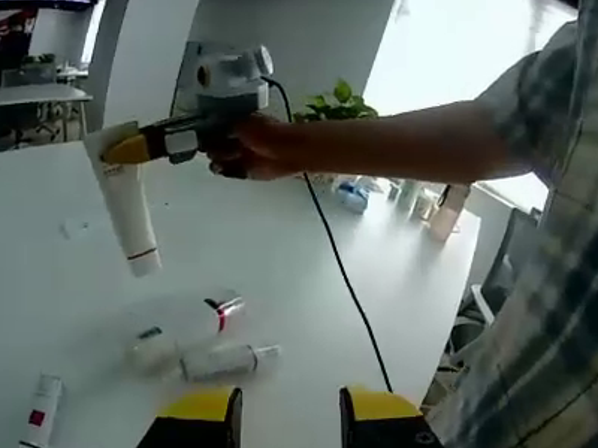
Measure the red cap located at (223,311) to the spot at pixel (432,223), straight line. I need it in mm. 864 mm
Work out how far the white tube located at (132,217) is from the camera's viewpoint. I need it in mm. 310 mm
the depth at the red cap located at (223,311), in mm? 382 mm
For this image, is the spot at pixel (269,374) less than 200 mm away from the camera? no
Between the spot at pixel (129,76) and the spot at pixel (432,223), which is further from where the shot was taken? the spot at pixel (129,76)
